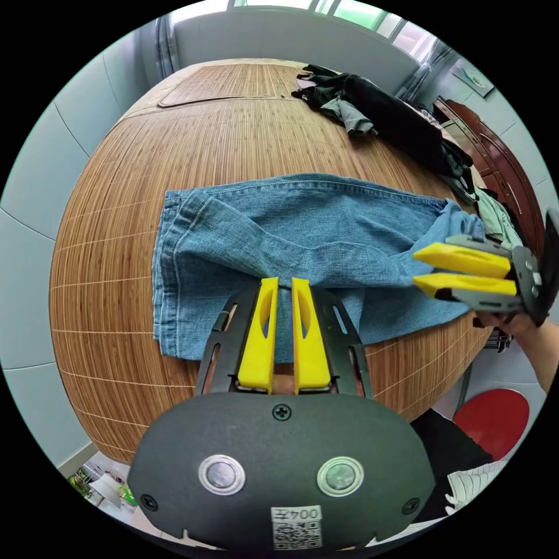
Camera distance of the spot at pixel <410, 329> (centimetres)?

24.7 cm.

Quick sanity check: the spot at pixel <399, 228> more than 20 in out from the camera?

No.

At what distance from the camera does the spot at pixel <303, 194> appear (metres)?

0.245 m.

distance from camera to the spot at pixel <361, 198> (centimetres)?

27.1 cm.

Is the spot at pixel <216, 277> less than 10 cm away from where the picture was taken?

No.

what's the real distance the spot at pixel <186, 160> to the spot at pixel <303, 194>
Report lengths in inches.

9.8 in.

